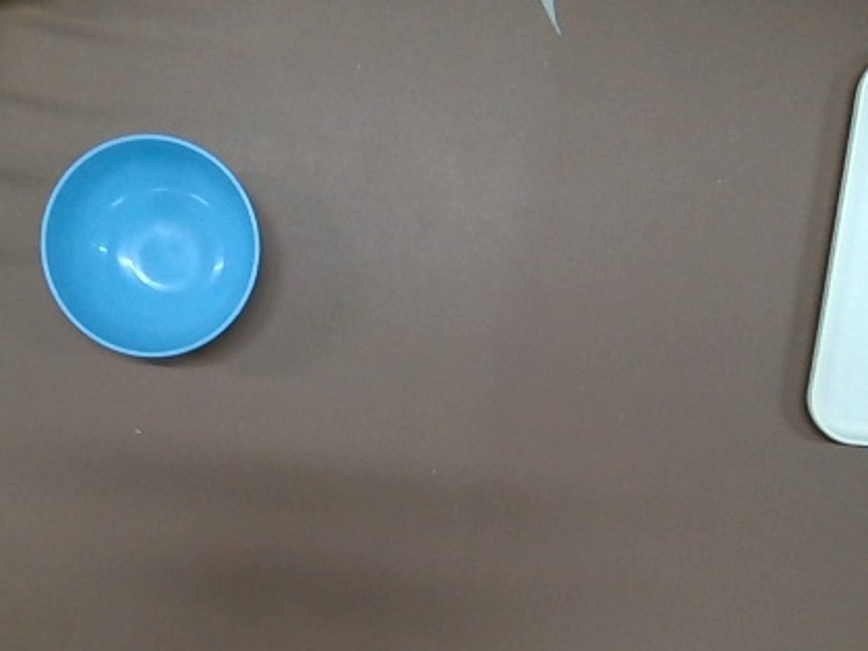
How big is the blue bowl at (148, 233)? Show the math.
Actual size: about 13.5 cm
Opposite edges: (151, 135), (151, 355)
Apparent size = 355 - 135 = 220 px
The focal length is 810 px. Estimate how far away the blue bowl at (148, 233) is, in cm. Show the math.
Distance = focal length * actual size / apparent size = 810 * 13.5 / 220 = 49.7 cm
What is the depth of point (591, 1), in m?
0.522
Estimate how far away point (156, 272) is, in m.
0.532
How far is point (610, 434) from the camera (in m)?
0.554
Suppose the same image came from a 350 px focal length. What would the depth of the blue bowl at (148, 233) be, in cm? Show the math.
Distance = focal length * actual size / apparent size = 350 * 13.5 / 220 = 21.5 cm
